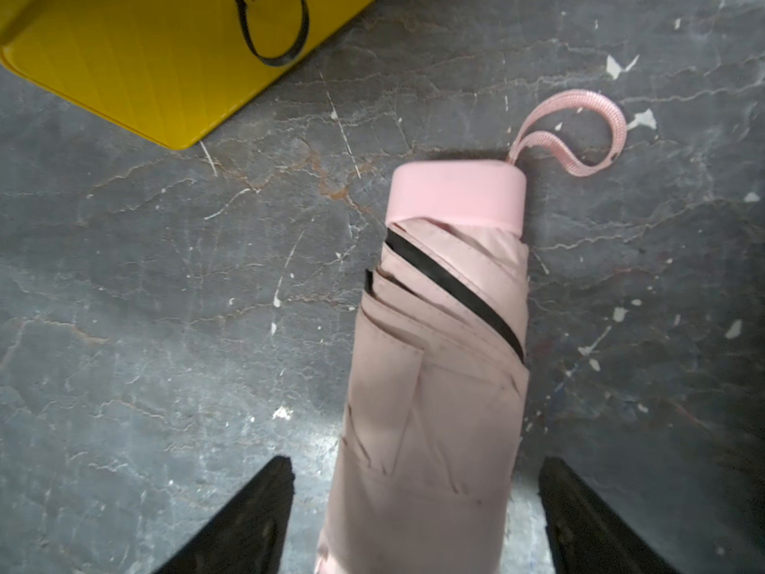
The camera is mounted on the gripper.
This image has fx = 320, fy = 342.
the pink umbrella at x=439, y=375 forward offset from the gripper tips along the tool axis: 15 mm
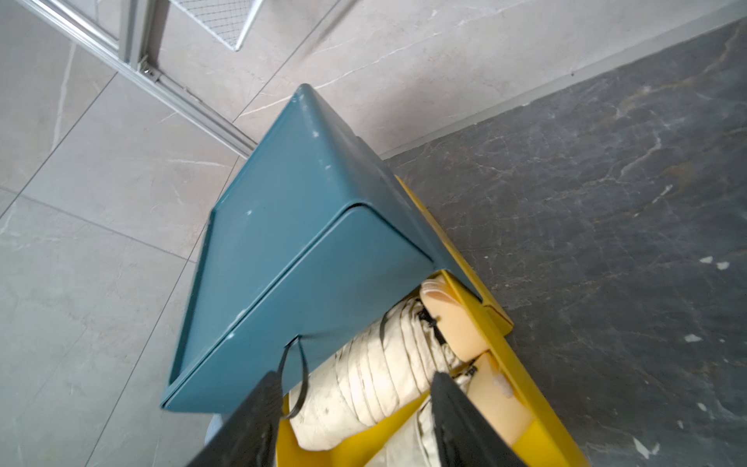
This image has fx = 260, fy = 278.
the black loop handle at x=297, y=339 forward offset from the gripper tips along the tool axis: 53 mm
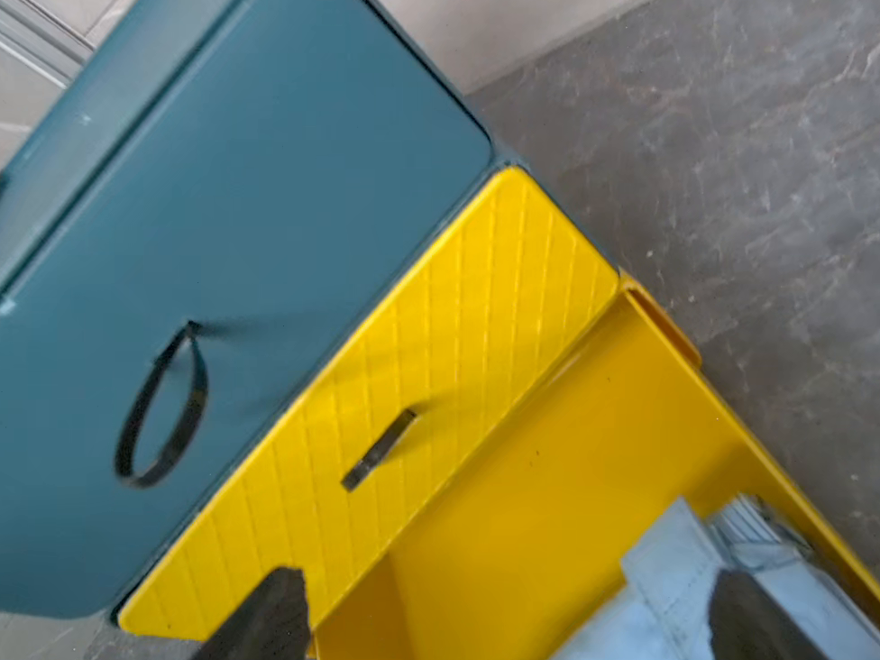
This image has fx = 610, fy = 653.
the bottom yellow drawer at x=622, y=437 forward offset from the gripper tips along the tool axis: 148 mm
